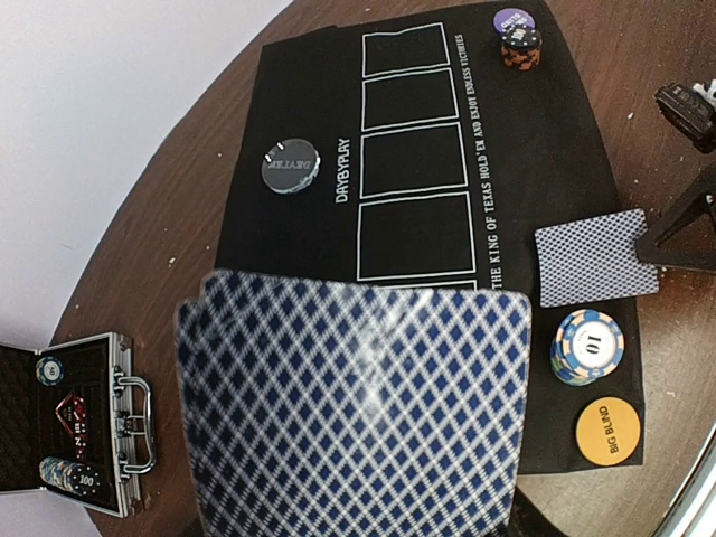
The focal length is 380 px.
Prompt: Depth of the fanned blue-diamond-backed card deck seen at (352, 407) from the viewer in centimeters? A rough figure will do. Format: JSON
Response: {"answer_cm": 6}

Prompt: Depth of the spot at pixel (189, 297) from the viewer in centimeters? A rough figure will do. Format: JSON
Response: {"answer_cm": 36}

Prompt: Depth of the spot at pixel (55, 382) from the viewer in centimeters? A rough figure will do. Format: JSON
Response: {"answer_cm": 38}

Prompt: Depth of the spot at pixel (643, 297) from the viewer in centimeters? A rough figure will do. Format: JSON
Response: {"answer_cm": 24}

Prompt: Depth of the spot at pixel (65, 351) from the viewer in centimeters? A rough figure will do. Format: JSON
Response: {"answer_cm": 38}

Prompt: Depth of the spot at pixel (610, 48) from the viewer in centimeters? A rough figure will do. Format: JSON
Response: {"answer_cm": 30}

